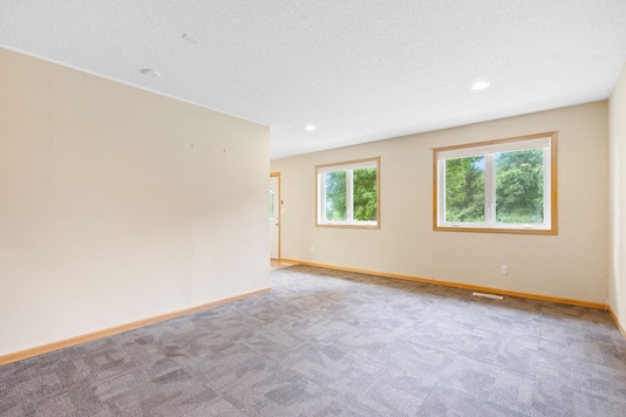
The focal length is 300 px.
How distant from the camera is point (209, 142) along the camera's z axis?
3761 mm

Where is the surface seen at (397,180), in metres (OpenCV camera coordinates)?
(1.45, -0.46, 5.22)

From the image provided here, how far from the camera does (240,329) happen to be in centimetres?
294

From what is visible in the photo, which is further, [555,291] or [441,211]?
[441,211]

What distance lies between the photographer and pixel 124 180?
3017mm

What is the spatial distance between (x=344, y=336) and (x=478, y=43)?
264 cm

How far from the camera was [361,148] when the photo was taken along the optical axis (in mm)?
5751

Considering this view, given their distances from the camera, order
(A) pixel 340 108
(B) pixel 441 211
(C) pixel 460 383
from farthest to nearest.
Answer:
(B) pixel 441 211, (A) pixel 340 108, (C) pixel 460 383

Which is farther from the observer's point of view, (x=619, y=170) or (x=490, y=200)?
(x=490, y=200)

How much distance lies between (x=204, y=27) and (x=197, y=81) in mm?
953

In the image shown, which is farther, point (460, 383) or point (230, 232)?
point (230, 232)

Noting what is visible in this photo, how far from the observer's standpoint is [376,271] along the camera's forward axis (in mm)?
5470

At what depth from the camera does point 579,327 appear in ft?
9.68

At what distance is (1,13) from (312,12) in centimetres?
202

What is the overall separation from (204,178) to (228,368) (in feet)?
7.40

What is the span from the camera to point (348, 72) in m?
2.82

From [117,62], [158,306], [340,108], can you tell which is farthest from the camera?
[340,108]

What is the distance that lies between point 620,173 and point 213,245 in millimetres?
4309

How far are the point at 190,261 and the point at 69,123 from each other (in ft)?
5.77

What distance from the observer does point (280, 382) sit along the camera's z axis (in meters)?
2.02

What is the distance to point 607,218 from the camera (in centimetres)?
351

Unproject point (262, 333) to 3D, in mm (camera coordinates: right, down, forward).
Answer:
(-485, 1186, 2850)

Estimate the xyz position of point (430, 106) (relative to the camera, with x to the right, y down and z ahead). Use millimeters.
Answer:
(1411, -1226, 3692)
